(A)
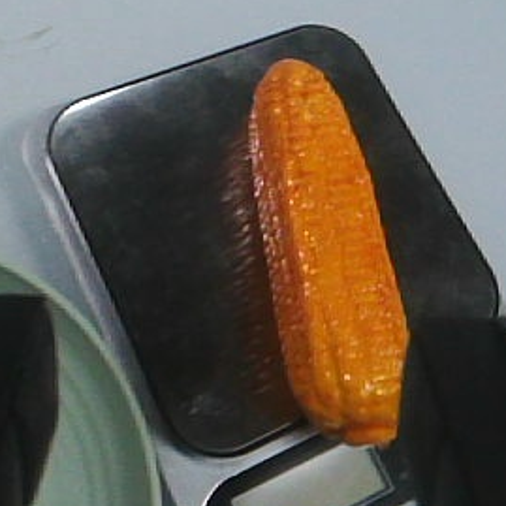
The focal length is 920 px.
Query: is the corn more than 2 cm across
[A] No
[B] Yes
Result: [B] Yes
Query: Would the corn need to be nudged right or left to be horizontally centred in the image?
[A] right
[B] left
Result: [B] left
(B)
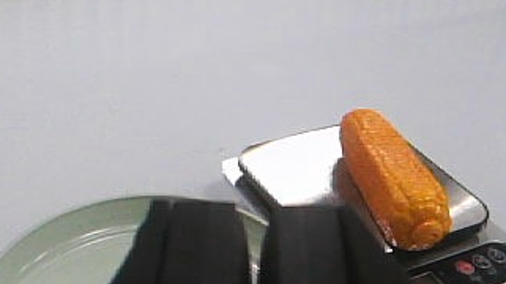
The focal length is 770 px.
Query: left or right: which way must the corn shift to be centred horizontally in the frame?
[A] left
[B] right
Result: [A] left
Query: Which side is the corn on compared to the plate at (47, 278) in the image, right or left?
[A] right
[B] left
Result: [A] right
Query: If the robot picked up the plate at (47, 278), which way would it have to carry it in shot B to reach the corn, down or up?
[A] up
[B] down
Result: [A] up
